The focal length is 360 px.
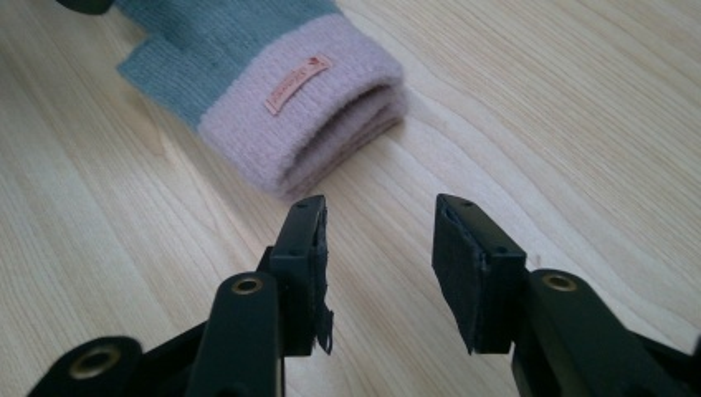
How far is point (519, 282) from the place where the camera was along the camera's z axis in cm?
7.0

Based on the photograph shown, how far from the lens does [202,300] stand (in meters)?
0.158

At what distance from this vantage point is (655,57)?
182mm

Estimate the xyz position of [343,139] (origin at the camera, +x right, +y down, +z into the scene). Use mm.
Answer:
(-3, -26, 157)

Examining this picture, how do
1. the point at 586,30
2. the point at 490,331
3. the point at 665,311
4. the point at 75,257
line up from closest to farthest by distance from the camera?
the point at 490,331 < the point at 665,311 < the point at 75,257 < the point at 586,30

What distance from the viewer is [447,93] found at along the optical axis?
0.183m

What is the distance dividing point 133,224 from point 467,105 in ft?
0.568

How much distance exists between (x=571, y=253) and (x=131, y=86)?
0.236 meters

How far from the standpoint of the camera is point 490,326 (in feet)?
0.241

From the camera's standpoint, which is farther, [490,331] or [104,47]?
[104,47]

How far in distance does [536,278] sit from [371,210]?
0.101m

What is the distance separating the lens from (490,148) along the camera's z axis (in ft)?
0.565

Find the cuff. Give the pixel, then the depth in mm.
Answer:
(331, 91), 141 mm

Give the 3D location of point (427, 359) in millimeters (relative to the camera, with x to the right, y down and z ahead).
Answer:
(32, 66, 146)

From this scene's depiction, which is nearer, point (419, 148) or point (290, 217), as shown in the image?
point (290, 217)

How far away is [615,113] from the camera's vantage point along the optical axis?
174 millimetres

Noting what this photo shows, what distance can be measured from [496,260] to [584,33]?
0.183 m

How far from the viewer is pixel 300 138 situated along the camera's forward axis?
0.142 m
